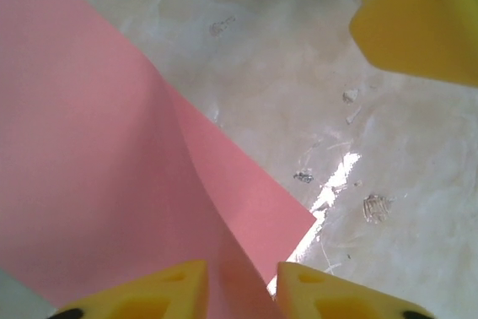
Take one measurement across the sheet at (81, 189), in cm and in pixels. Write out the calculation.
Real size ≈ 9.7 cm
Edge pixels: (7, 271), (174, 90)
Size in pixels = sqrt((174 - 7)^2 + (271 - 90)^2) = 246 px
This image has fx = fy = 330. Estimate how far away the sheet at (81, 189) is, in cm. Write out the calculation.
Depth = focal length * real size / size in pixels = 330 * 9.7 / 246 = 13.0 cm
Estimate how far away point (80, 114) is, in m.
0.135
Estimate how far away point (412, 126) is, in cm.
17.3
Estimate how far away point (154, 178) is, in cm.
14.1
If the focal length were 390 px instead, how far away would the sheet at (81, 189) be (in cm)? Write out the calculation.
Depth = focal length * real size / size in pixels = 390 * 9.7 / 246 = 15.4 cm
